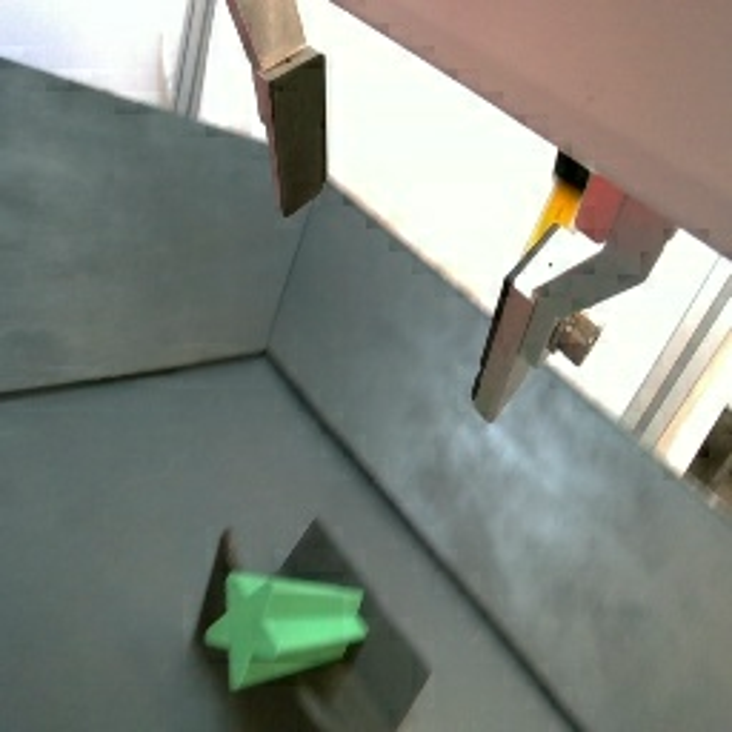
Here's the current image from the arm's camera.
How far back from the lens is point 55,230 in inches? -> Approx. 15.0 inches.
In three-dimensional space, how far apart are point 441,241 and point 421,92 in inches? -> Approx. 6.4 inches.
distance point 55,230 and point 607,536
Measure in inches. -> Approx. 21.2 inches.
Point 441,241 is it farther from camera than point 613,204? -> Yes.
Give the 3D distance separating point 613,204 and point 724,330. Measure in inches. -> Approx. 19.1 inches.
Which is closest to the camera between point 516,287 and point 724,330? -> Point 516,287.
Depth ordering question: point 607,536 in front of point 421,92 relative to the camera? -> Yes.
